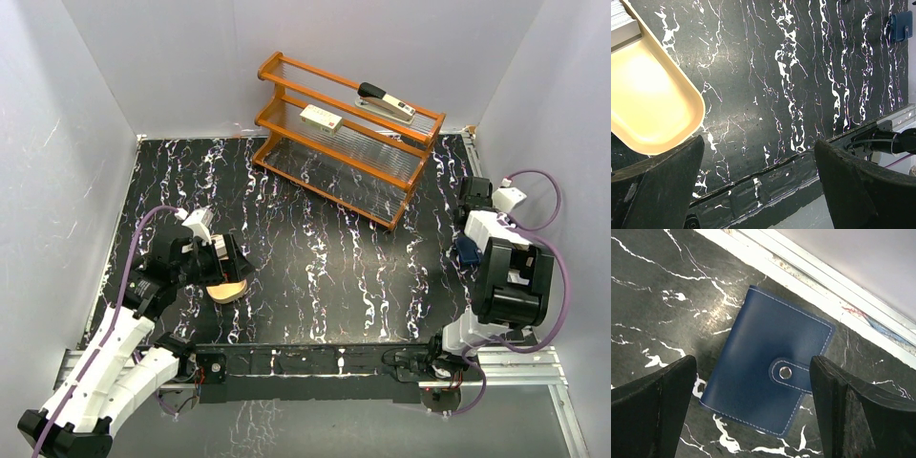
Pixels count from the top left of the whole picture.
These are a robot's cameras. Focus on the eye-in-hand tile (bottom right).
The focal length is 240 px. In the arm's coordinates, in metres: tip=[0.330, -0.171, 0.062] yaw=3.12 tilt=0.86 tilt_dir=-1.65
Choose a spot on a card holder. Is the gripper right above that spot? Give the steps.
Card holder: pixel (768, 367)
Where the gripper would land: (750, 354)
Gap right in the picture: about 0.013 m
Gap up in the picture: about -0.011 m
Picture right, in the arm's axes = (cos(yaw), sin(yaw)) = (cos(3.12), sin(3.12)) = (-1.000, 0.022)
Picture up, in the arm's axes = (-sin(yaw), cos(yaw)) = (-0.022, -1.000)
Move = gap right * picture right + gap up * picture up = 0.013 * (-1.000, 0.022) + (-0.011) * (-0.022, -1.000) = (-0.013, 0.011) m
New position = tip + move = (0.330, -0.171) + (-0.013, 0.011) = (0.317, -0.160) m
Distance to move = sqrt((-0.013)^2 + 0.011^2) = 0.017 m
Lined up (within 0.02 m)? 0.017 < 0.02, so yes
